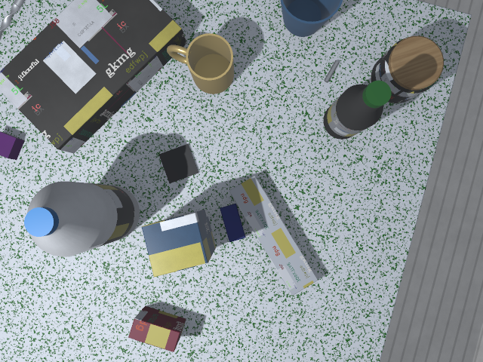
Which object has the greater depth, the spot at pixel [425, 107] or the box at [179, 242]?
The spot at pixel [425, 107]

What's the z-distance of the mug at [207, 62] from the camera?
Approx. 86.4 centimetres

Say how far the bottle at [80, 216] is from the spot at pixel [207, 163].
Approx. 30.0 centimetres

